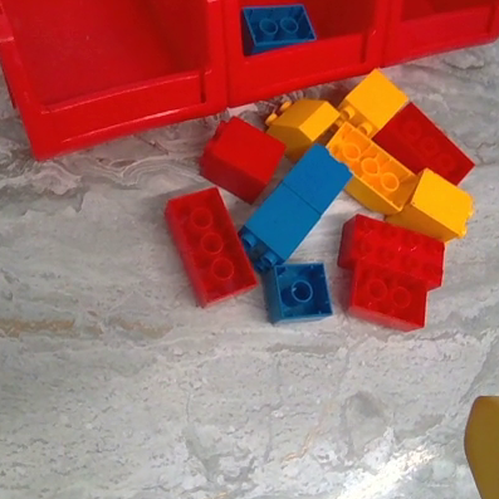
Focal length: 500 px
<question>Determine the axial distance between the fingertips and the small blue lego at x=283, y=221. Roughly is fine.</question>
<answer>20 cm</answer>
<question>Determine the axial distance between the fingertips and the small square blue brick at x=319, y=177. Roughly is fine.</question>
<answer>22 cm</answer>
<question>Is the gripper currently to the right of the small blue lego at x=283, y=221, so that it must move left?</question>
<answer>nope</answer>
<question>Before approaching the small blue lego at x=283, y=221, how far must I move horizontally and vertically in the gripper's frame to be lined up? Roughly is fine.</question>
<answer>4 cm right and 4 cm down</answer>
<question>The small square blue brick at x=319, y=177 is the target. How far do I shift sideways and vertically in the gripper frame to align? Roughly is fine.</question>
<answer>6 cm right and 2 cm down</answer>
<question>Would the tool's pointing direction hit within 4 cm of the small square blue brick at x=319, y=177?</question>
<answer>nope</answer>
